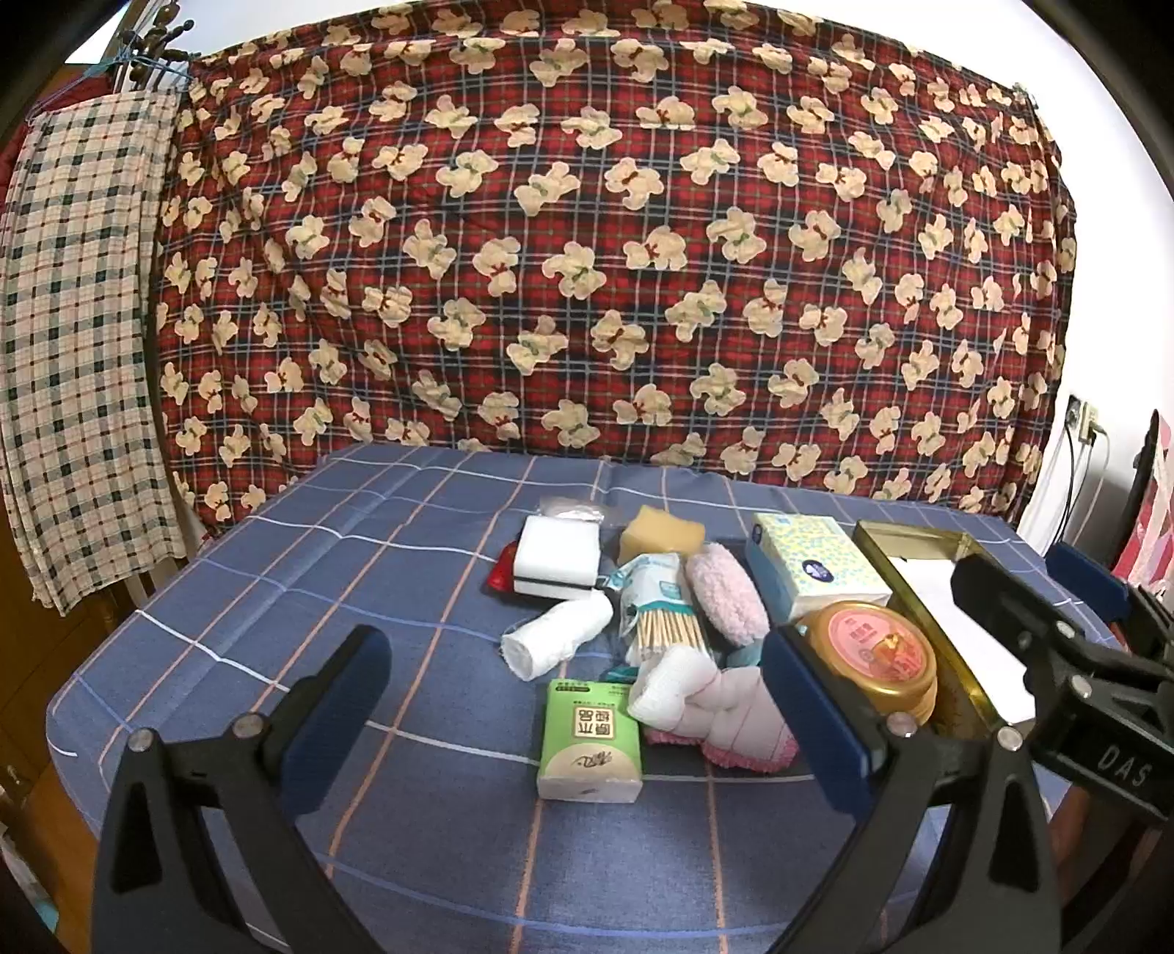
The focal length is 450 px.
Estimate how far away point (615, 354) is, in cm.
53.6
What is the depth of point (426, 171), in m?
0.434
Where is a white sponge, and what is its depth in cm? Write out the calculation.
Pixel: (556, 556)
Edges: (516, 552), (598, 563)
Size in the image = sqrt((598 - 516)^2 + (563 - 552)^2) = 83 px
Real size: about 5.3 cm
Depth = focal length * real size / size in the image = 450 * 5.3 / 83 = 28.7 cm
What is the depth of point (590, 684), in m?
0.232
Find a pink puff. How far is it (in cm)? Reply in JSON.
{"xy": [727, 595], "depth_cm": 27.5}
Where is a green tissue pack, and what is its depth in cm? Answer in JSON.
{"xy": [591, 738], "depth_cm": 19.8}
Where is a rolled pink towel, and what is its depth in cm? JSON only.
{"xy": [716, 723], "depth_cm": 20.3}
